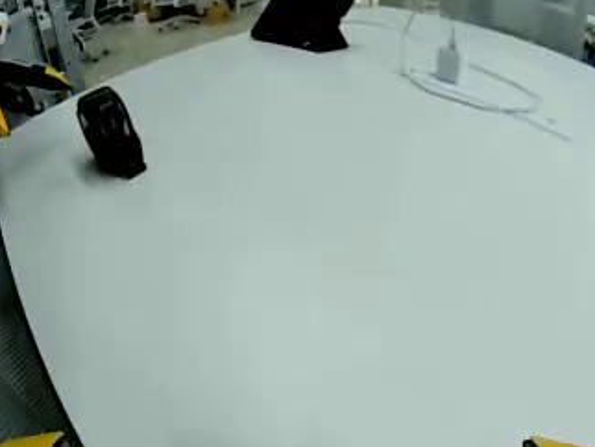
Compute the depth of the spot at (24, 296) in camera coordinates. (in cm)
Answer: about 25.8 cm
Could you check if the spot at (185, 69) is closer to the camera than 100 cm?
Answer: yes
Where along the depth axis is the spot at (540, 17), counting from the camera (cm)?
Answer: about 87.8 cm
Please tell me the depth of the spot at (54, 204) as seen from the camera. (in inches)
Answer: about 13.6 in
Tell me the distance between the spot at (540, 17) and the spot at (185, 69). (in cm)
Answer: about 100.4 cm
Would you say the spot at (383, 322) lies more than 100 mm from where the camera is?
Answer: yes
